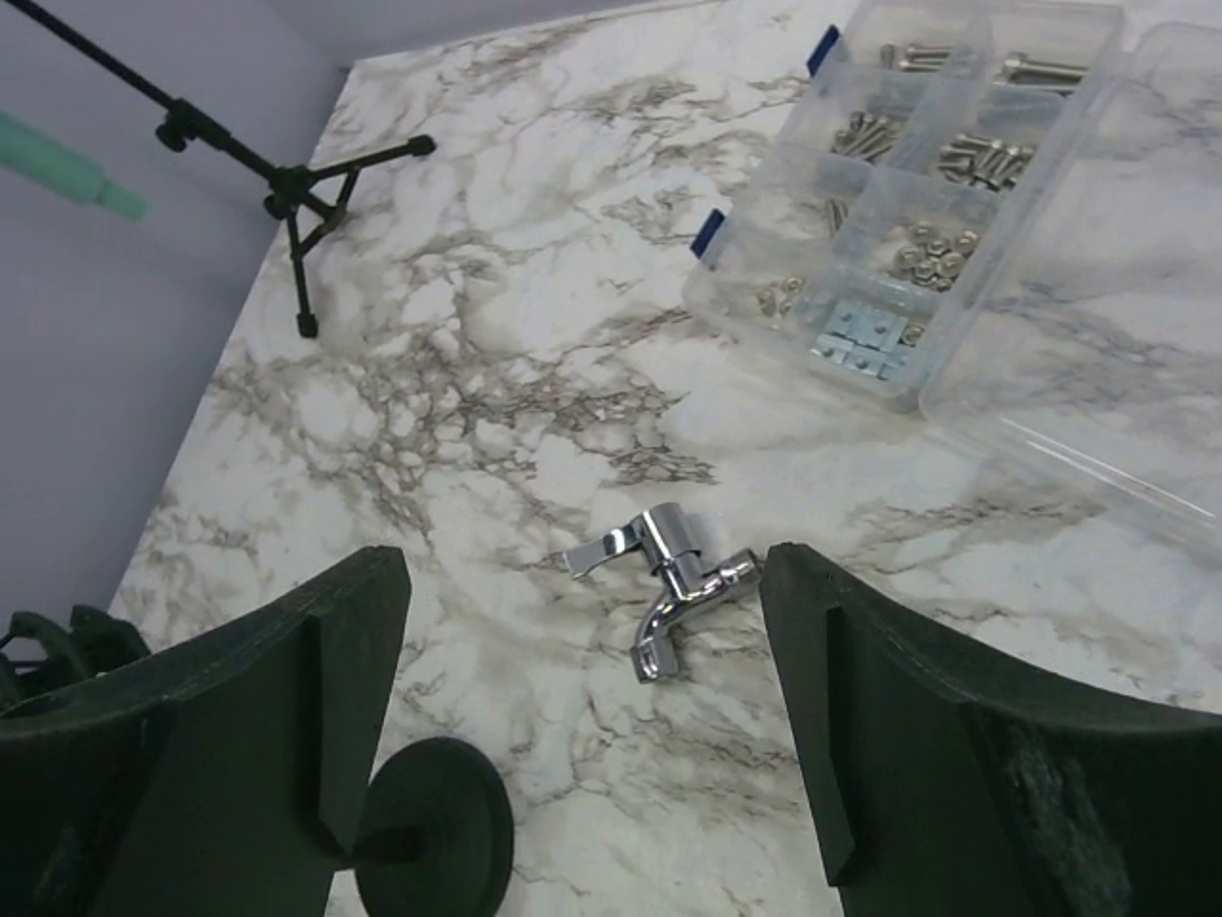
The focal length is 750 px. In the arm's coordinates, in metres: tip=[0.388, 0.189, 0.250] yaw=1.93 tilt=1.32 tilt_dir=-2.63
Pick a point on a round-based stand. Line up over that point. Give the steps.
Round-based stand: pixel (434, 849)
Spot straight below the gripper: (866, 684)
Gap right in the picture ~ -0.236 m
Gap up in the picture ~ -0.072 m
Picture right, in the arm's axes = (cos(yaw), sin(yaw)) = (cos(1.93), sin(1.93)) = (-0.352, 0.936)
Picture up, in the arm's axes = (-sin(yaw), cos(yaw)) = (-0.936, -0.352)
Move = gap right * picture right + gap up * picture up = -0.236 * (-0.352, 0.936) + (-0.072) * (-0.936, -0.352) = (0.150, -0.196) m
Goal = tip + move = (0.388, 0.189) + (0.150, -0.196) = (0.538, -0.007) m
Distance to move = sqrt(0.150**2 + (-0.196)**2) = 0.247 m
Lined up before moving (within 0.02 m)? 0.247 >= 0.02, so no
